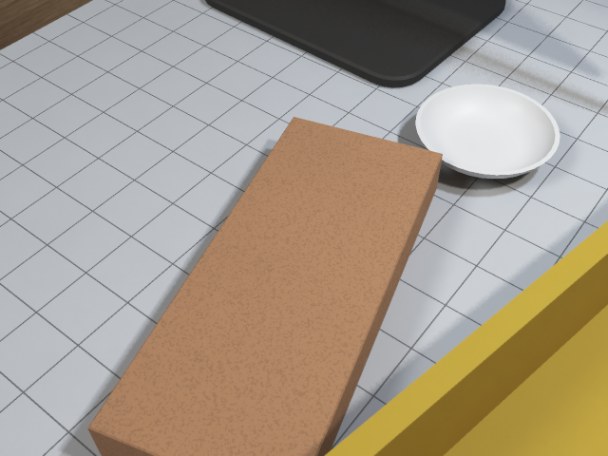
**Question:** What's the camera's distance to the bowl @ (487, 130)? In m, please. Leave out the unit.
**Answer:** 0.487

**Question:** How far back from the lens is pixel (455, 13)? In m, please. Leave out the unit.
**Answer:** 0.577

**Question:** Does pixel (199, 339) fall at a range of less than 0.5 metres from the camera?
**Answer:** Yes

**Question:** Work out how far pixel (320, 392) is from the camera's viewpoint. In m, please. Leave out the unit.
**Answer:** 0.322

